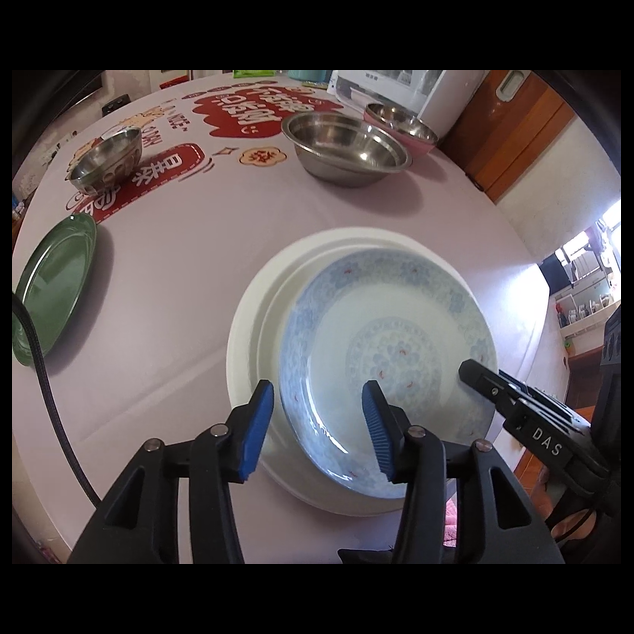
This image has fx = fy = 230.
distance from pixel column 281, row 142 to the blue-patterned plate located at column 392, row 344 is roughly 29.2 cm
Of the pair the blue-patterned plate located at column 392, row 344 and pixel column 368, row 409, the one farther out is the blue-patterned plate located at column 392, row 344.
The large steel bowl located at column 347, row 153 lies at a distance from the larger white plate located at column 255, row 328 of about 25.5 cm.
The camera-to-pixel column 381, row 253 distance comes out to 16.1 cm.
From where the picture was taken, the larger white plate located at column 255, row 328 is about 14.6 cm away.
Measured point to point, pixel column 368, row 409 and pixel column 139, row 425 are 15.7 cm apart.
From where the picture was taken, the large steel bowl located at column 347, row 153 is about 23.8 cm away.
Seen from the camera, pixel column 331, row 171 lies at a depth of 20.0 cm.
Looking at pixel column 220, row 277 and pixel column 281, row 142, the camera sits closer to pixel column 220, row 277.
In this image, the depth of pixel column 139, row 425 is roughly 12.3 cm.
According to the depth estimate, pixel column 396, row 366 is 16.0 cm from the camera.
